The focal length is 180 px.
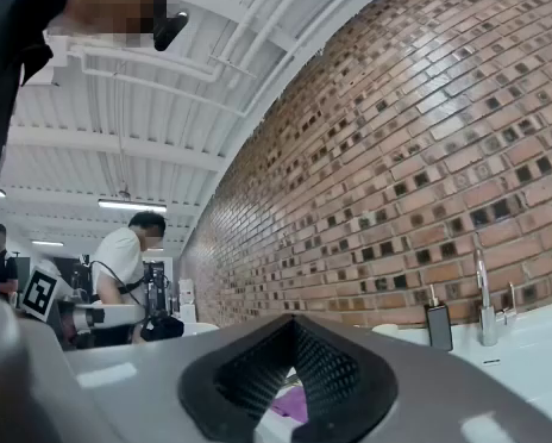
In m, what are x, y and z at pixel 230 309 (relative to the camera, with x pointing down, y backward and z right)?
(0.930, -1.791, -0.504)

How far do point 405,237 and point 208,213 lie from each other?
9.256ft

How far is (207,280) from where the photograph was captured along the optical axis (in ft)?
8.82

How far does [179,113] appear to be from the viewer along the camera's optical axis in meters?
1.85

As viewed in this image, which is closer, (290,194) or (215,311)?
(290,194)

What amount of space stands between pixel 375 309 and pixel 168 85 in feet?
7.84

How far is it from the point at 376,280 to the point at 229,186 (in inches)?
74.68

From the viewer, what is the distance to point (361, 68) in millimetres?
678

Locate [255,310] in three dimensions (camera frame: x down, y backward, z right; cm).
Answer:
(69.7, -132.7, -17.4)

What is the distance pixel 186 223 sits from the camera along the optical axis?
3.81m

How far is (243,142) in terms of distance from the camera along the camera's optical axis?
1.86 m

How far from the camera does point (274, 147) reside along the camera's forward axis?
1296 millimetres

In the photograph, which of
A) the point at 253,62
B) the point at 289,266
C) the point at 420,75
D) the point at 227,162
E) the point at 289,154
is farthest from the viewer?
the point at 227,162

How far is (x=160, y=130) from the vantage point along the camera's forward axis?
2.02 meters

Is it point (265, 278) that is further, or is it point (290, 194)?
point (265, 278)

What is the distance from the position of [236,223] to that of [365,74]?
1.58 m

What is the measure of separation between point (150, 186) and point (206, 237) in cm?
152.7

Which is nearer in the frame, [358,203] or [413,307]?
[413,307]

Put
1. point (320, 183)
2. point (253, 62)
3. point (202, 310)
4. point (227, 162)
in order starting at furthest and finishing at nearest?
point (202, 310) → point (227, 162) → point (253, 62) → point (320, 183)

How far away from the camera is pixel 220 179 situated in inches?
97.14

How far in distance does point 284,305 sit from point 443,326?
845 millimetres

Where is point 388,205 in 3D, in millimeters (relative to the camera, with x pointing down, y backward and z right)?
(-60, -569, 403)

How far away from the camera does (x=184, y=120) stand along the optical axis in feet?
6.44
